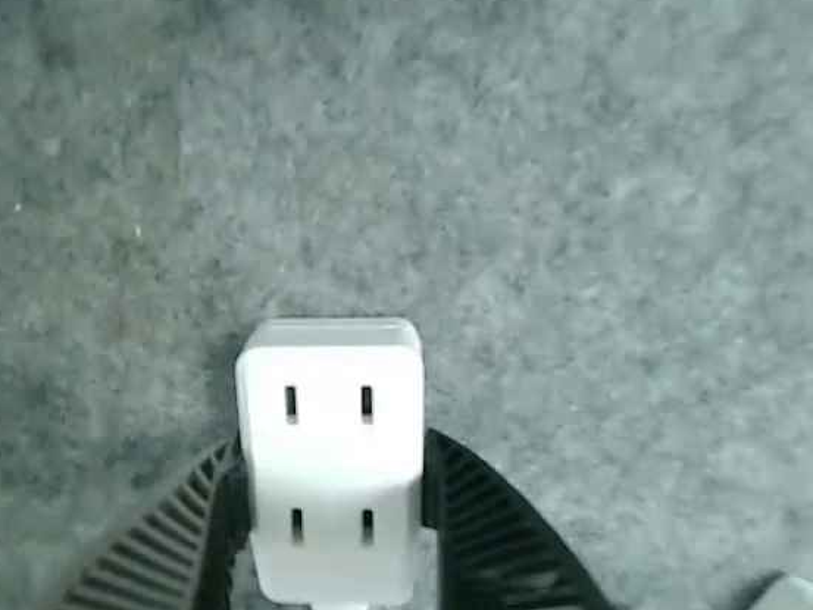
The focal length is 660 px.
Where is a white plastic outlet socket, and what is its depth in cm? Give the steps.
Location: (331, 387)
Edge pixels: (249, 469), (422, 469)
Size in the image = 422 − 249 = 173 px
Actual size ≈ 2.9 cm
Depth = focal length × actual size / size in the image = 660 × 2.9 / 173 = 11.1 cm
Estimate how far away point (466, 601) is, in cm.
8.3
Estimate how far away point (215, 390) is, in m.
0.125
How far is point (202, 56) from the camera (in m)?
0.110
